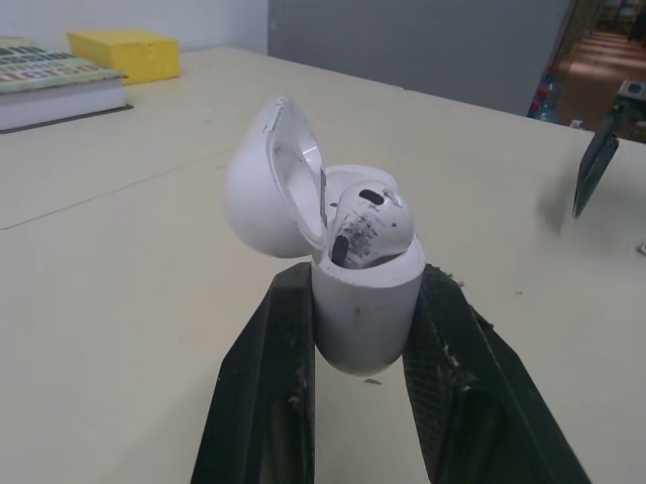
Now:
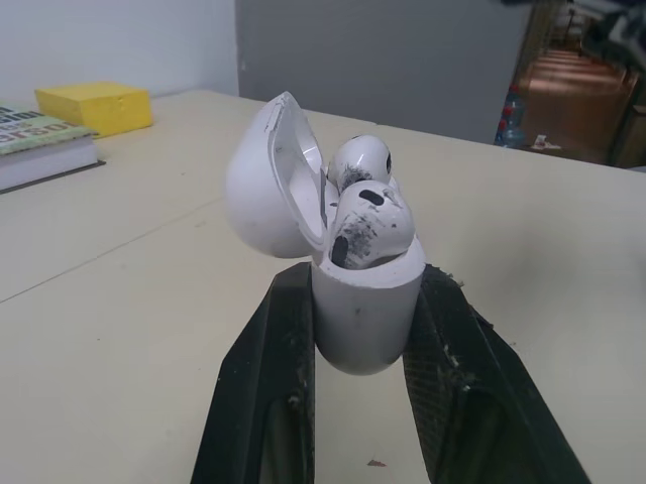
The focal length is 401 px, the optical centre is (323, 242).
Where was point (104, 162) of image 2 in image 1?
[131, 106]
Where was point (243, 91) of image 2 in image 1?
[272, 50]
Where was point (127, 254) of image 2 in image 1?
[148, 189]
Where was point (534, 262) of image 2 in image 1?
[549, 227]
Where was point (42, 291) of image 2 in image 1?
[68, 214]
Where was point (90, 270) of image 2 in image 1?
[112, 200]
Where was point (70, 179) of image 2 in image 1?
[98, 120]
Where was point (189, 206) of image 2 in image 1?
[210, 151]
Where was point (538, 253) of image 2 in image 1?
[554, 219]
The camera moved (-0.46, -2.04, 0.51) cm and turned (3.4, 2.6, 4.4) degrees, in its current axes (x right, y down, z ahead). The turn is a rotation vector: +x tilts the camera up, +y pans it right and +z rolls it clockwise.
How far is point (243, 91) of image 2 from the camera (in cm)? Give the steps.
In image 1: (272, 50)
Lens distortion: small
Without the rotation = (272, 50) rotated by (-3.4, -2.6, -4.4) degrees = (242, 82)
Shift in y = 82 − 91 = -9 px, too small to triangulate
Depth ≈ 88.0 cm
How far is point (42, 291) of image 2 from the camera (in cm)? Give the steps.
In image 1: (68, 214)
Lens distortion: small
Without the rotation = (68, 214) rotated by (-3.4, -2.6, -4.4) degrees = (41, 258)
Shift in y = 258 − 291 = -33 px
Pixels from centre = 258 − 242 = 16 px
Depth = (focal length × move down − pixels from centre × move ahead) / shift = (401 × (-2.04) − 16 × 0.51) / (-33) = (-818.04 − 8.16) / (-33) = -826.2 / (-33) = 25.0 cm
